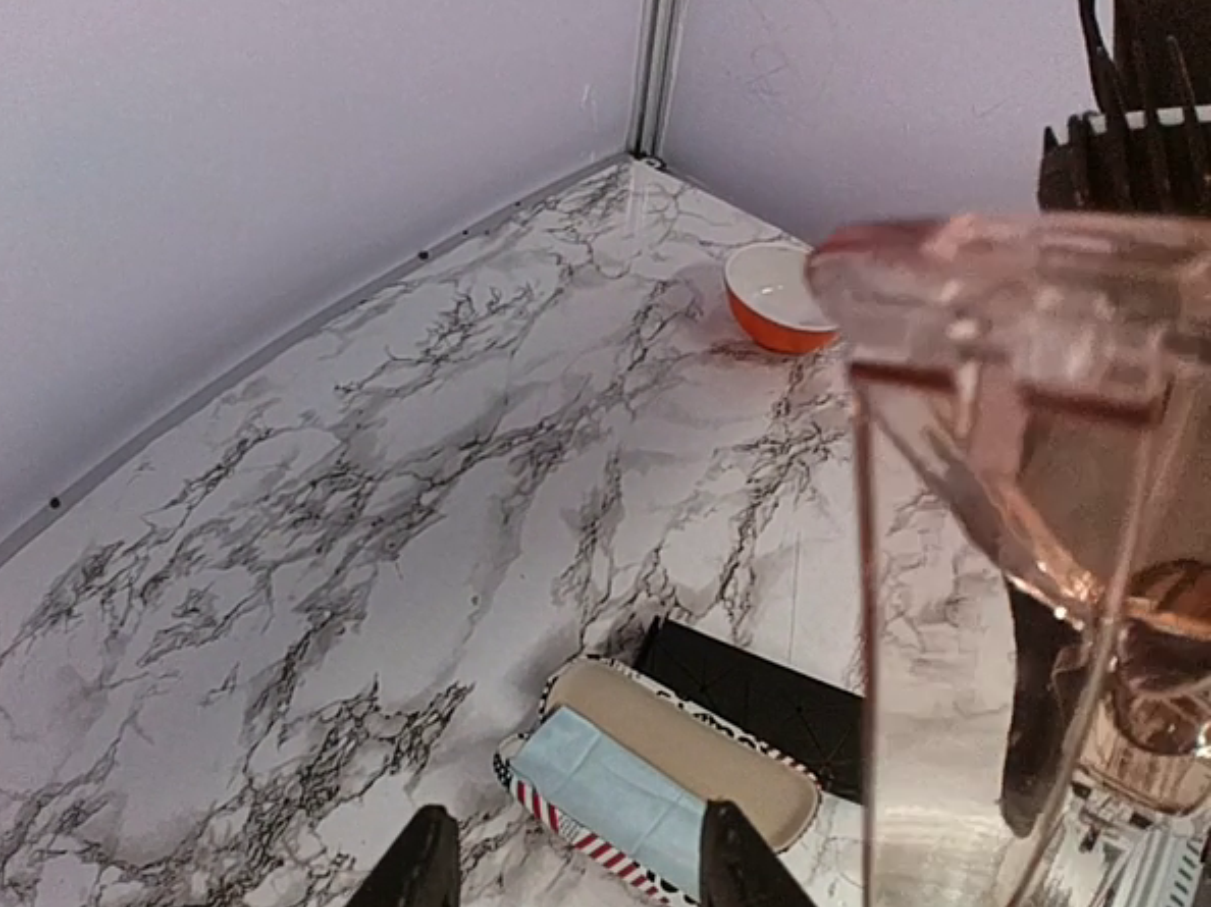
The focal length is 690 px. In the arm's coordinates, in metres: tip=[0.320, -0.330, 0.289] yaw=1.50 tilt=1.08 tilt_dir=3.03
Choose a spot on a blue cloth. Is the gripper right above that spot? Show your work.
Blue cloth: at (614, 793)
Going straight down, the gripper lands at: (543, 897)
Gap right in the image ~ 0.036 m
Gap up in the image ~ 0.056 m
Image right, in the arm's axes = (cos(yaw), sin(yaw)) = (cos(1.50), sin(1.50)) = (0.071, 0.997)
Image up, in the arm's axes = (-sin(yaw), cos(yaw)) = (-0.997, 0.071)
Move = gap right * image right + gap up * image up = 0.036 * (0.071, 0.997) + 0.056 * (-0.997, 0.071) = (-0.053, 0.040) m
New position = tip + move = (0.320, -0.330) + (-0.053, 0.040) = (0.267, -0.290) m
Distance to move = sqrt((-0.053)**2 + 0.040**2) = 0.066 m
Lined up (within 0.02 m)? 0.066 >= 0.02, so no
